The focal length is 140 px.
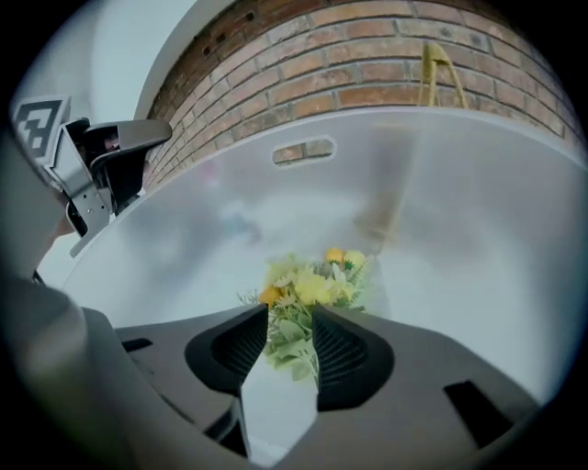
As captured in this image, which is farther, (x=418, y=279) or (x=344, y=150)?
(x=418, y=279)

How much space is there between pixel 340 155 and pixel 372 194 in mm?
67

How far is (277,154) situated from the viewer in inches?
16.45

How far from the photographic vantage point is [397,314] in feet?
0.545

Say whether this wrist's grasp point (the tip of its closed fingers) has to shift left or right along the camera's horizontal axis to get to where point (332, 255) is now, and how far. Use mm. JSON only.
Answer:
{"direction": "right", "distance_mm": 69}

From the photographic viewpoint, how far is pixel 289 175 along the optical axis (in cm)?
17.6

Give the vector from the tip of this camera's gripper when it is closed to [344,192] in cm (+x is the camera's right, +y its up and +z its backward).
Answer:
(7.6, 11.1, -7.0)

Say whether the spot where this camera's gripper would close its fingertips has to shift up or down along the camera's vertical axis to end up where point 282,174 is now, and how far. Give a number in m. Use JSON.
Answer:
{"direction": "up", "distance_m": 0.134}

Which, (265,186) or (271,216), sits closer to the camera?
(265,186)

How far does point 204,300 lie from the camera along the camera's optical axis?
0.936 ft

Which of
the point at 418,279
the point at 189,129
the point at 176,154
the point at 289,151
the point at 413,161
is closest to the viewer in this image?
the point at 413,161

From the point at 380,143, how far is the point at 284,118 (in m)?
0.331

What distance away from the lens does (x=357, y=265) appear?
202 mm

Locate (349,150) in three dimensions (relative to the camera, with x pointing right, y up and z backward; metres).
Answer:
(0.063, 0.097, -0.138)

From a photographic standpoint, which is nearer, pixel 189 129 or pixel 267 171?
pixel 267 171

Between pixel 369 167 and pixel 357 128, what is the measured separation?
1.87 inches

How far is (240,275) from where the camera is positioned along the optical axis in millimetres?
304

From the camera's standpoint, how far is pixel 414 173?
0.105m

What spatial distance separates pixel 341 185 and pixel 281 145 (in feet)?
0.299

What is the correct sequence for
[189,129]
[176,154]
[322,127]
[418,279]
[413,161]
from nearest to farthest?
[413,161], [322,127], [418,279], [189,129], [176,154]

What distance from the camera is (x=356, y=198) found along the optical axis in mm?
179

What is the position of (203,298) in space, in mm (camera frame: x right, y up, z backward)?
(-225, -159, -291)

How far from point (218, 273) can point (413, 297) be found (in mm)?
425

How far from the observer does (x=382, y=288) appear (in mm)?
196

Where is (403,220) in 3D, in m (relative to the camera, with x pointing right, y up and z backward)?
(0.144, 0.018, -0.154)

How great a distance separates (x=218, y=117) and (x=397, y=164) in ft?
1.918

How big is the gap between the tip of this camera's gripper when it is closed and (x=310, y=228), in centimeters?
15.5
